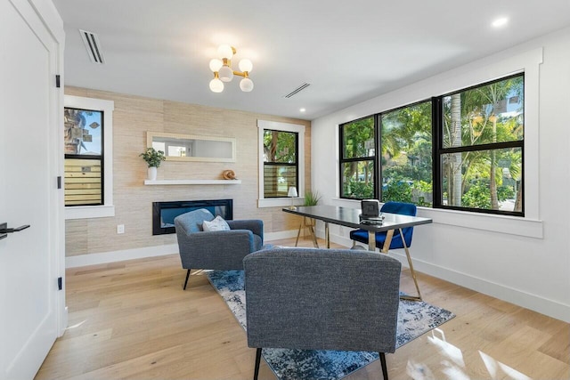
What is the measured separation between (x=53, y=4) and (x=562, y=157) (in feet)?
13.5

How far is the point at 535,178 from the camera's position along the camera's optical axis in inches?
91.6

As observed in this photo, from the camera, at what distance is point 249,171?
187 inches

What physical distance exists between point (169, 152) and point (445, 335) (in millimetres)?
4035

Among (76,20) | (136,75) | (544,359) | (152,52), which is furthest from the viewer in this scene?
(136,75)

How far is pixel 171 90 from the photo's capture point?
3.60 m

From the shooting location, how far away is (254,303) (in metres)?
1.38

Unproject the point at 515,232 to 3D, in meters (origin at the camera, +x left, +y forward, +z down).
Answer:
(-2.16, 2.46, 0.40)

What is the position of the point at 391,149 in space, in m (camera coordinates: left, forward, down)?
(-1.56, 3.83, -0.59)

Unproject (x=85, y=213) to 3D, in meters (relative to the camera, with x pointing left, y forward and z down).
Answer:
(2.70, 3.55, 0.31)

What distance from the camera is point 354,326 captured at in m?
1.37

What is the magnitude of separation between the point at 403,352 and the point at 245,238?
1.62 metres

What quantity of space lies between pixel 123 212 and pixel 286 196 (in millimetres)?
2769

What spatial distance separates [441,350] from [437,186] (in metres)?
1.98

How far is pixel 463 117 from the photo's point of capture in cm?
296

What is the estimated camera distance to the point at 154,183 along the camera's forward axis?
12.7 feet

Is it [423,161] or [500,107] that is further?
[423,161]

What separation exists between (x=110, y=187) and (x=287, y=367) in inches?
135

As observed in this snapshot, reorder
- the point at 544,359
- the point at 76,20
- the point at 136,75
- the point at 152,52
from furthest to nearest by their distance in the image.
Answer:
the point at 136,75 → the point at 152,52 → the point at 76,20 → the point at 544,359

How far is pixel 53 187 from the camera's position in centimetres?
189

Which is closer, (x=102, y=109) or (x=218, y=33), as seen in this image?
(x=218, y=33)

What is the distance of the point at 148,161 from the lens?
12.5 ft

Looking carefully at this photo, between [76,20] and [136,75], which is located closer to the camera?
[76,20]
